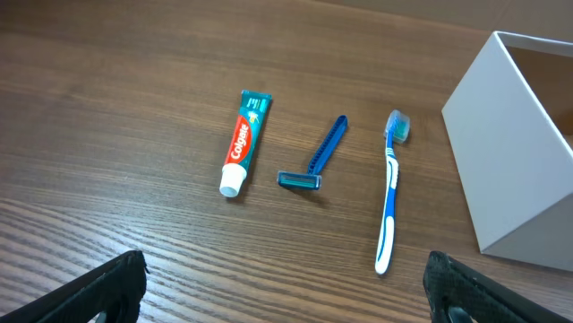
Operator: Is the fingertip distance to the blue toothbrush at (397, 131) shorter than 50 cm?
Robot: Yes.
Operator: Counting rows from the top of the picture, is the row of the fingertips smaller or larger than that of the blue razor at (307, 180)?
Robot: Larger.
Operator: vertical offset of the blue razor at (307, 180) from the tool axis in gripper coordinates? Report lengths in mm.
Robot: Down by 56 mm.
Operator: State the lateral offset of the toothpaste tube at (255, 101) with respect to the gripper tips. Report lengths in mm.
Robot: Left by 35 mm.
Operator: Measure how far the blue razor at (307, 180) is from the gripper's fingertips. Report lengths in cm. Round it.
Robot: 16 cm.
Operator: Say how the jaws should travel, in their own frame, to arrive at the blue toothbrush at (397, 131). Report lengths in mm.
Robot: Right by 118 mm, down by 36 mm, forward by 225 mm.
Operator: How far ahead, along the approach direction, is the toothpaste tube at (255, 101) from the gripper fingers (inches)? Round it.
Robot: 10 in.
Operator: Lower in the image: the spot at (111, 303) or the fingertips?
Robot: The spot at (111, 303).
